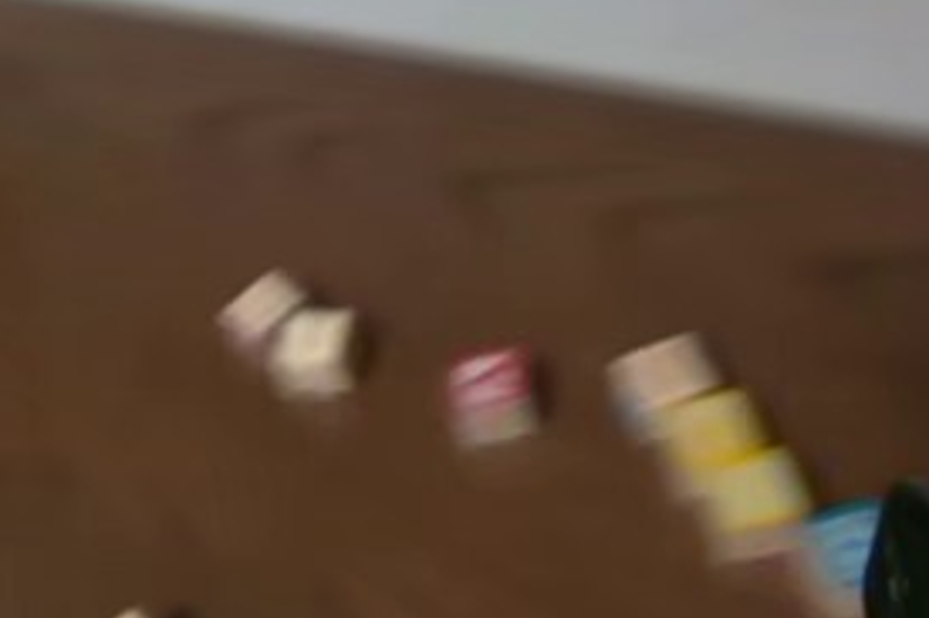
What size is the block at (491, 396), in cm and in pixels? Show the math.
Physical size ≈ 4.0 cm
Endpoints: (485, 354), (498, 441)
Size in the image = √((498 − 485)² + (441 − 354)²) = 88 px
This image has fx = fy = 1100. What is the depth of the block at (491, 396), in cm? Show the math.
Depth = focal length × physical size / size in the image = 1100 × 4.0 / 88 = 50.0 cm
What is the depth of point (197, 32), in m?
0.82
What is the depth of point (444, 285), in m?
0.59
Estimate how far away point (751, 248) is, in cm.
54.4
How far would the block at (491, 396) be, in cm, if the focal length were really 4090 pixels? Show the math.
Depth = focal length × physical size / size in the image = 4090 × 4.0 / 88 = 185.9 cm
